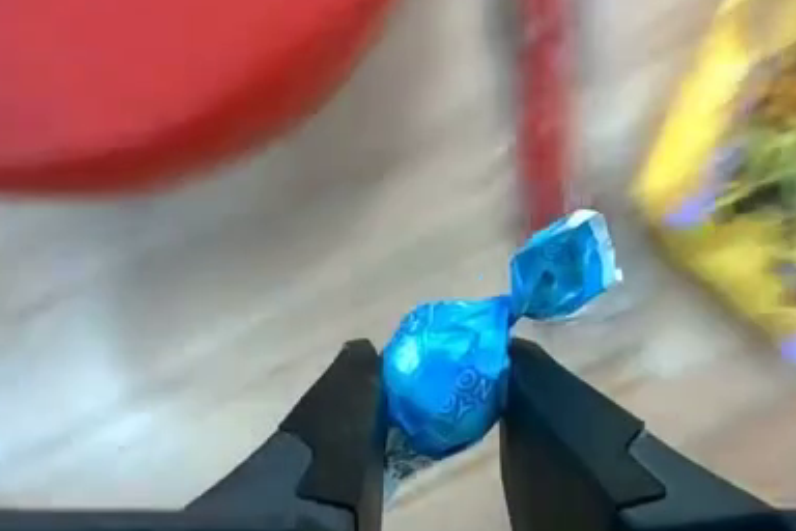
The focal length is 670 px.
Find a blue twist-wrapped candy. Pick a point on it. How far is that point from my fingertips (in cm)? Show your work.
Where the fingertips would meet: at (450, 378), depth ≈ 11.0 cm
Blue twist-wrapped candy: at (446, 351), depth ≈ 8.7 cm
Ahead = object depth - fingertip depth = 8.7 - 11.0 = -2.3 cm
Right of the fingertips ≈ -0.3 cm
Down from the fingertips ≈ -0.7 cm
Distance = sqrt(ahead^2 + right^2 + down^2) = sqrt((-2.3)^2 + (-0.3)^2 + (-0.7)^2) = 2.4 cm
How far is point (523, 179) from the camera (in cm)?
13.8
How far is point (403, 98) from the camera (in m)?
0.13
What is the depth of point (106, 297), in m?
0.14
